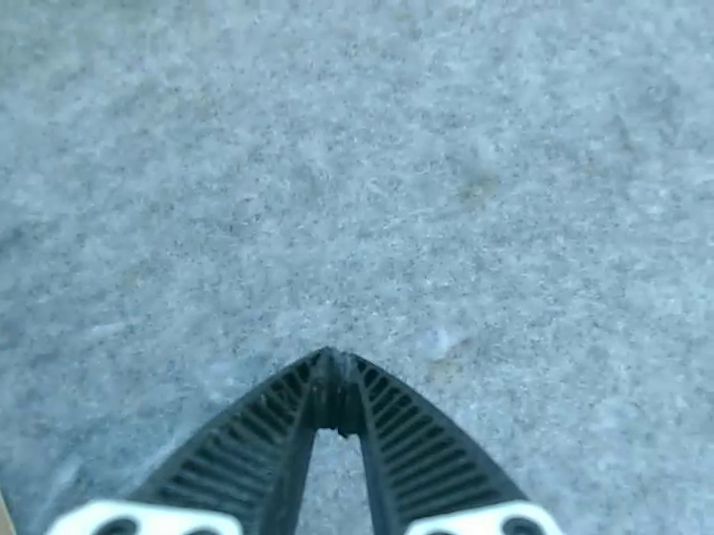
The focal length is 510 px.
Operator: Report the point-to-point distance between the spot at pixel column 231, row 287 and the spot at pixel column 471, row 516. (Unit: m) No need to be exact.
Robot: 0.10 meters.
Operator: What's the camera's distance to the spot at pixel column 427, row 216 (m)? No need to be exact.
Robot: 0.17 meters.
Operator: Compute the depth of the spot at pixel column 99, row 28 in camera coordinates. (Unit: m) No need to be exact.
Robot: 0.19 meters.
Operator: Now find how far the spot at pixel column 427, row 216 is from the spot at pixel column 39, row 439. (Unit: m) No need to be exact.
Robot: 0.13 meters.
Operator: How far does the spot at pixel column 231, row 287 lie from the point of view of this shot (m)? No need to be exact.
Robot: 0.16 meters.
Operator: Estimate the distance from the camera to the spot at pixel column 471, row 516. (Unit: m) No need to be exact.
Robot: 0.08 meters.
